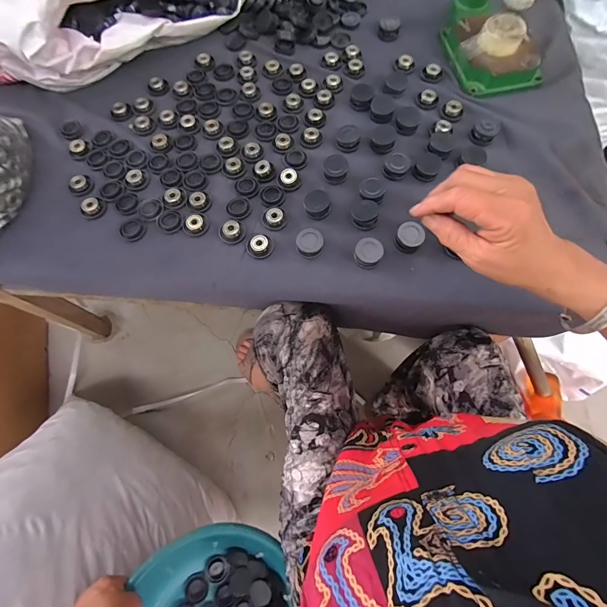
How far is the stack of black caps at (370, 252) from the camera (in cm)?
41.5
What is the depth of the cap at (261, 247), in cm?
42.7
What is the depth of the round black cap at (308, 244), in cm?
42.5
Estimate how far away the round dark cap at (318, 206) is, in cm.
44.0
